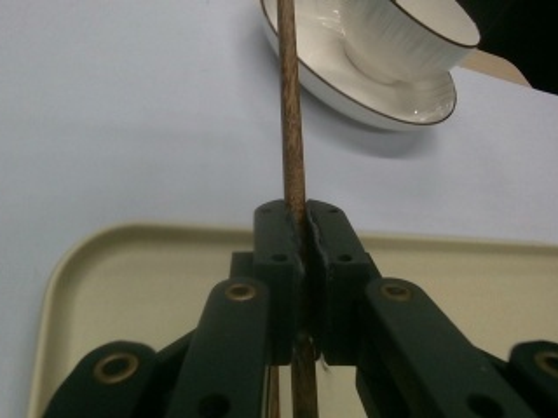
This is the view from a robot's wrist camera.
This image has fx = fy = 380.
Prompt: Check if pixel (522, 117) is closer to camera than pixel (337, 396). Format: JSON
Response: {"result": false}

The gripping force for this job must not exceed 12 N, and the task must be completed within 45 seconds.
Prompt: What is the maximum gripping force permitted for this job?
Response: The maximum permitted gripping force is 12 N.

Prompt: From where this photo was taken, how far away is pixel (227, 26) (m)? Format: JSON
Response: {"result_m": 0.292}

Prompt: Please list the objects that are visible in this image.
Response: The image contains a cup, a saucer, a brown wooden stick, a cream-coloured tray and a black gripper.

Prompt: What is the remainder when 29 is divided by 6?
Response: Five

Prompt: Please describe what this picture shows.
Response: A black gripper holds a slender brown wooden stick above a cream-coloured tray on a pale surface, with a white cup and saucer nearby.

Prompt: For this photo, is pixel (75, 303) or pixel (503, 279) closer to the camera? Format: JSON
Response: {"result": "pixel (75, 303)"}

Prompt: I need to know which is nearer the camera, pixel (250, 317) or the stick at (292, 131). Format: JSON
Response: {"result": "pixel (250, 317)"}

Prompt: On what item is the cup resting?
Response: On a saucer

